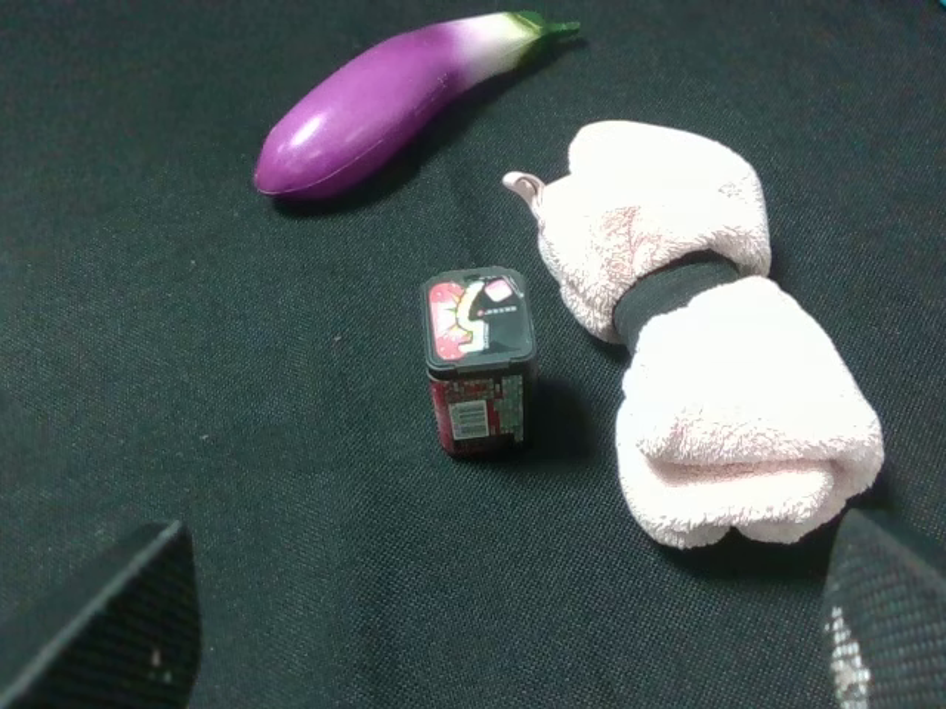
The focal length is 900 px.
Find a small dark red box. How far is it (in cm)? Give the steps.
Position in the image: (478, 318)
Edges: (428, 366), (535, 355)
Apparent size = √((535 − 428)² + (366 − 355)²) = 108 px
Physical size ≈ 4.0 cm
Distance = focal length × physical size ÷ apparent size = 900 × 4.0 ÷ 108 = 33.3 cm
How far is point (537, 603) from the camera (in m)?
0.362
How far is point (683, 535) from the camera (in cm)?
33.5
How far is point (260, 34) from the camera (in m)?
0.553
